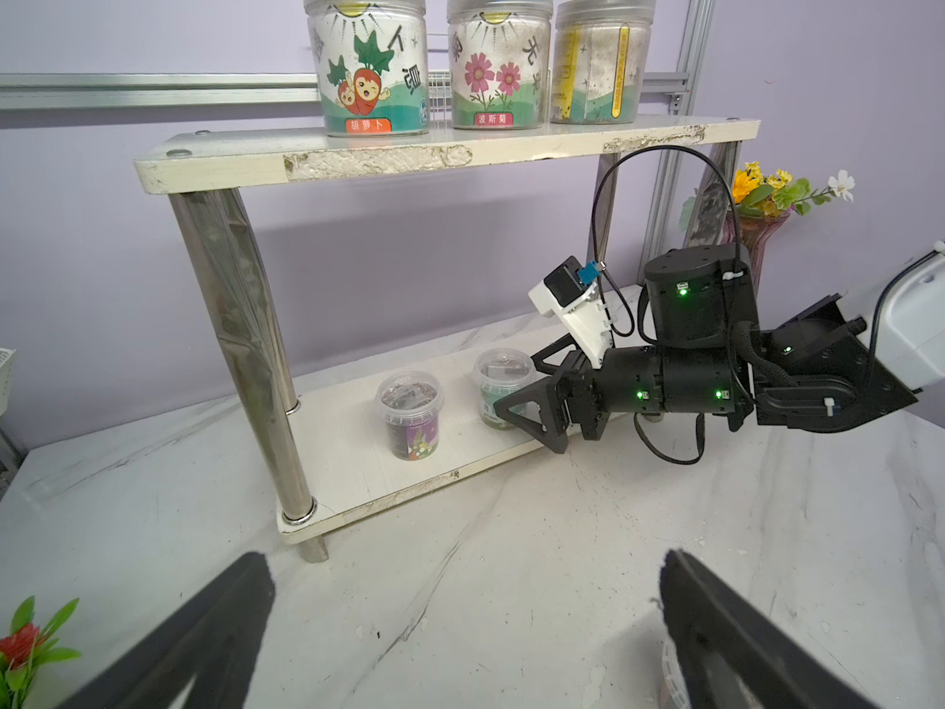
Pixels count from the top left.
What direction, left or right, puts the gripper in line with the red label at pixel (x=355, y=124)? left
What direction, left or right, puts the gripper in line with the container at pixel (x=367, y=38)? left
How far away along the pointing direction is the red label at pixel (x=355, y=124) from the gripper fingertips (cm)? roughly 25.6 centimetres
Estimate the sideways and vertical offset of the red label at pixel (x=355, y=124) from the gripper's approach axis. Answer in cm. left: 8.1 centimetres; up: 9.3 centimetres
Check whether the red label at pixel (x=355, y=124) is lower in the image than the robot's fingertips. no
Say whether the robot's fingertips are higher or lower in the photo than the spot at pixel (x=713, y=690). higher
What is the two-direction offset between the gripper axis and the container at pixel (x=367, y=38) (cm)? left: 6.6 centimetres; up: 14.0 centimetres
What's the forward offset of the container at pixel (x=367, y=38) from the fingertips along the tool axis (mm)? roughly 252 millimetres
